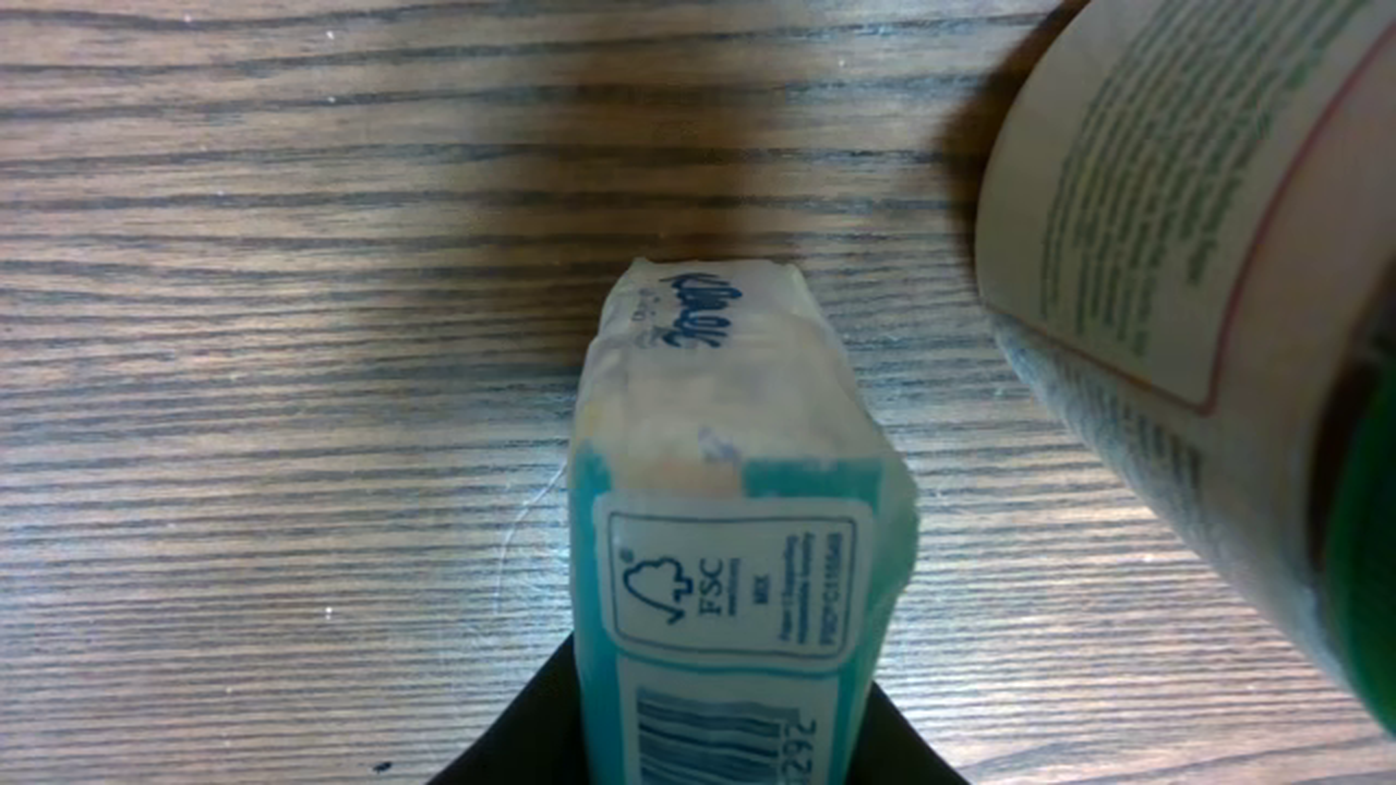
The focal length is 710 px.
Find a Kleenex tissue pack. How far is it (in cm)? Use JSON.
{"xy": [744, 491], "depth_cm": 5.3}
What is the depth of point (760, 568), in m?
0.054
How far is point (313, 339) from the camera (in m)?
0.102
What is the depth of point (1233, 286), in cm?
5.3
